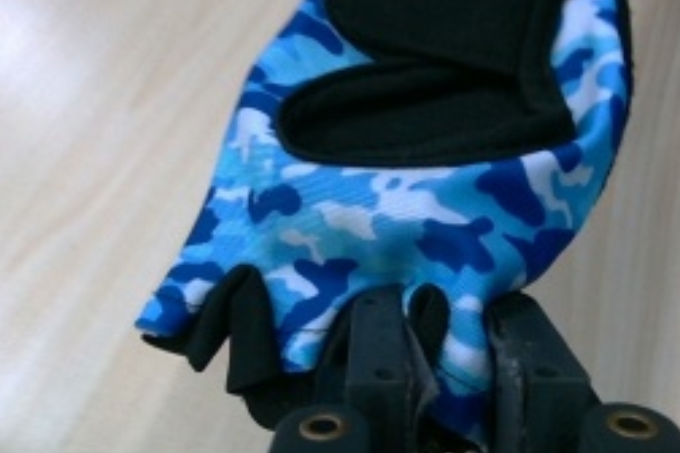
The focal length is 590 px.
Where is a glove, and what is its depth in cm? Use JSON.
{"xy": [427, 125], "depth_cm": 9.8}
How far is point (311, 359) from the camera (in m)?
0.098
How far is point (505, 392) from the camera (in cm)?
8.3
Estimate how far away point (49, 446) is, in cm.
17.9
